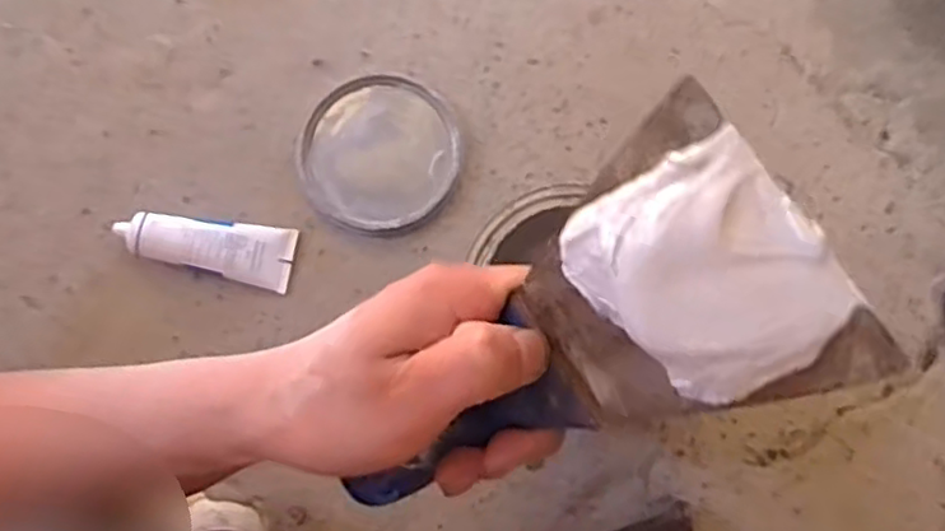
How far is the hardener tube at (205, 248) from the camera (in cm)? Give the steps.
Edges: (113, 224), (293, 264)
True size ≈ 15.5 cm
Apparent size = √((293 − 113)² + (264 − 224)²) = 184 px
Focal length ≈ 810 px
Depth = focal length × true size ÷ apparent size = 810 × 15.5 ÷ 184 = 68.2 cm
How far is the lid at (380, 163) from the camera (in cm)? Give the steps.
Edges: (295, 153), (464, 153)
True size ≈ 14.9 cm
Apparent size = 464 − 295 = 169 px
Depth = focal length × true size ÷ apparent size = 810 × 14.9 ÷ 169 = 71.4 cm
